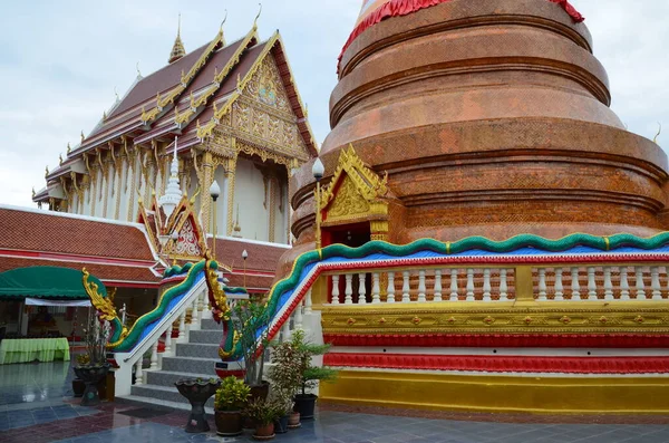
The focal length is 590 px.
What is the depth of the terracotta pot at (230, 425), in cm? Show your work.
Edges: (214, 422), (243, 422)
Real span ≈ 26.1 cm
Span in pixels = 243 - 214 = 29 px
Depth = focal length * real span / span in pixels = 590 * 26.1 / 29 = 531.0 cm
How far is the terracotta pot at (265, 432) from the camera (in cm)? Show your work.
Edges: (253, 433), (275, 433)
Real span ≈ 19.4 cm
Span in pixels = 275 - 253 = 22 px
Depth = focal length * real span / span in pixels = 590 * 19.4 / 22 = 520.3 cm
